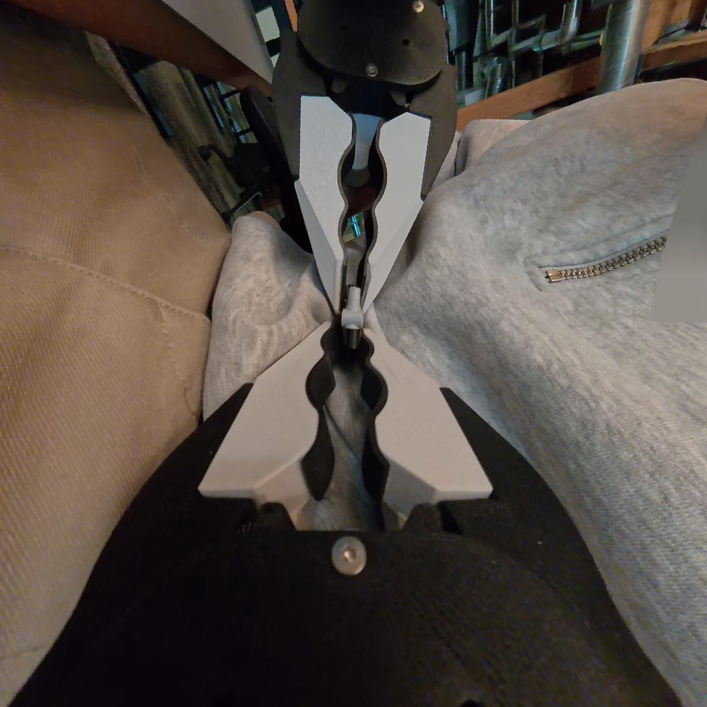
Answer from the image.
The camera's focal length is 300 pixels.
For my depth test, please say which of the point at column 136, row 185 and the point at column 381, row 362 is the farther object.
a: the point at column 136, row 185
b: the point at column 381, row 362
a: the point at column 136, row 185
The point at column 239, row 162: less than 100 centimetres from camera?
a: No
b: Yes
a: No
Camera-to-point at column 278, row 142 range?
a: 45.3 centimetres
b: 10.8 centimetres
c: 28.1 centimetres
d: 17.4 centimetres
c: 28.1 centimetres
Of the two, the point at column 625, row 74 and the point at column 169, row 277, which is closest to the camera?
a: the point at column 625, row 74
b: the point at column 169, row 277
b: the point at column 169, row 277
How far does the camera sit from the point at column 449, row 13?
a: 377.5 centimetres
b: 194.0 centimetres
a: 377.5 centimetres
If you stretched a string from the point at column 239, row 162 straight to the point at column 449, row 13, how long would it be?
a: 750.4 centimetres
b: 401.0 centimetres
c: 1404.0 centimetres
b: 401.0 centimetres
